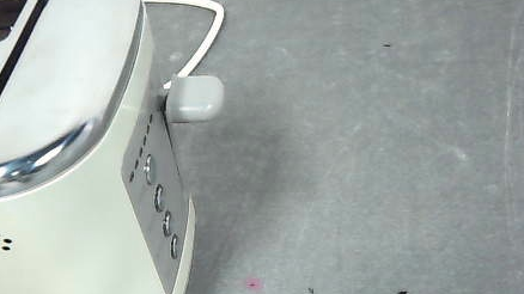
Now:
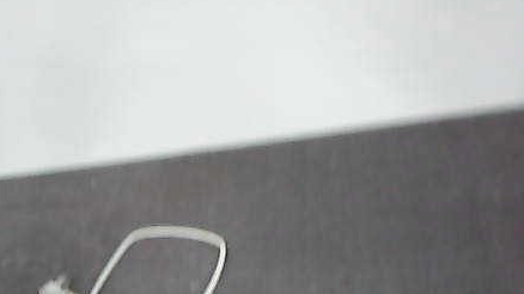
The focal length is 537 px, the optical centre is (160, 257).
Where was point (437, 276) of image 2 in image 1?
[516, 40]
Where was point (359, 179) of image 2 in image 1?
out of view
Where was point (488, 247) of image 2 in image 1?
out of view
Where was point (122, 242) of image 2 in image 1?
hidden
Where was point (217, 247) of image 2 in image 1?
[211, 16]
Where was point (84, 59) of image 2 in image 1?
out of view
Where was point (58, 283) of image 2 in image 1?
out of view
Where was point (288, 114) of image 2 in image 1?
out of view
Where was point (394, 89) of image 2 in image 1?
out of view
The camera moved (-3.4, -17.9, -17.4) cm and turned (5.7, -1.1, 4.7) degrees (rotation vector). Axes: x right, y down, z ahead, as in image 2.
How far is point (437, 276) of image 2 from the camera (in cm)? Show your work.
In image 1: (516, 40)
Lens distortion: small
Without the rotation = (516, 40) rotated by (-5.7, 1.1, -4.7) degrees = (501, 70)
Parallax in y = 70 - 276 = -206 px
Pixels from centre = 70 - 257 = -187 px
Depth = (focal length * move down - pixels from centre * move ahead) / parallax = (537 * (-17.9) - (-187) * (-17.4)) / (-206) = (-9612.3 - 3253.8) / (-206) = -12866.1 / (-206) = 62.5 cm
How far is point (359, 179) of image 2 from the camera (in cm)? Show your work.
In image 1: out of view, so can't triangulate
Depth ~ 75.0 cm
